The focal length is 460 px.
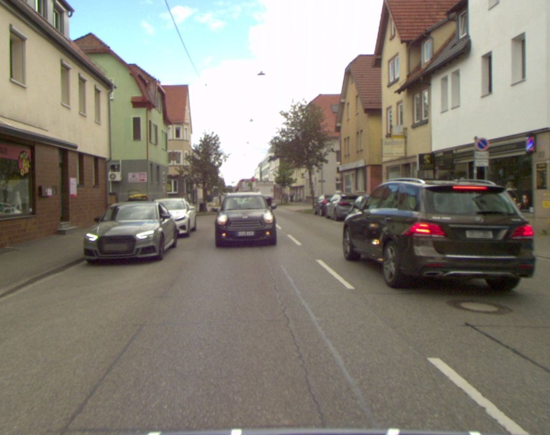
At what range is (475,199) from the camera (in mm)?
5911

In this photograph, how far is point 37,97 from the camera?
1375cm

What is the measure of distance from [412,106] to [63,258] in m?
20.7

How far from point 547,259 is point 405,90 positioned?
70.6 ft

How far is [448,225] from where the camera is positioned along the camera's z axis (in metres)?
5.90

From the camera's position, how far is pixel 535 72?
15.1 metres

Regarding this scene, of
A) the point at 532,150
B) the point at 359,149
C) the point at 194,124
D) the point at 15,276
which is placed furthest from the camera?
the point at 194,124

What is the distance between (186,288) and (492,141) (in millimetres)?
14071

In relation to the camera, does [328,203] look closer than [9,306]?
No

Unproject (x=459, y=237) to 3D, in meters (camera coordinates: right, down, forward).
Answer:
(2.18, 0.23, 5.80)

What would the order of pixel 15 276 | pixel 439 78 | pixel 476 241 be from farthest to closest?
1. pixel 439 78
2. pixel 15 276
3. pixel 476 241

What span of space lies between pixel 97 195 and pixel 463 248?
1780 centimetres

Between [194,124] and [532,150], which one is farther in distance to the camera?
[194,124]

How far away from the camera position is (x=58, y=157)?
15770 mm

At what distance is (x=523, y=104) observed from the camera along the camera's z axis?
15.7 metres

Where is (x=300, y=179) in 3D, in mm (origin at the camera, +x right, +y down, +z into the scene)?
(3666, -6061, 73168)

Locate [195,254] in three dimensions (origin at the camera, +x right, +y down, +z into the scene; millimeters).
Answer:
(-2243, 1004, 12648)

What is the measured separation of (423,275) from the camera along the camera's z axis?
622 centimetres

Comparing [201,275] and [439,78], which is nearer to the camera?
[201,275]

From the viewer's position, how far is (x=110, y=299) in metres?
7.43

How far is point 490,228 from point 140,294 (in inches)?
212

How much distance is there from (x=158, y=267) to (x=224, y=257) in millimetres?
1910

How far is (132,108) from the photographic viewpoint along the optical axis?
1244 inches
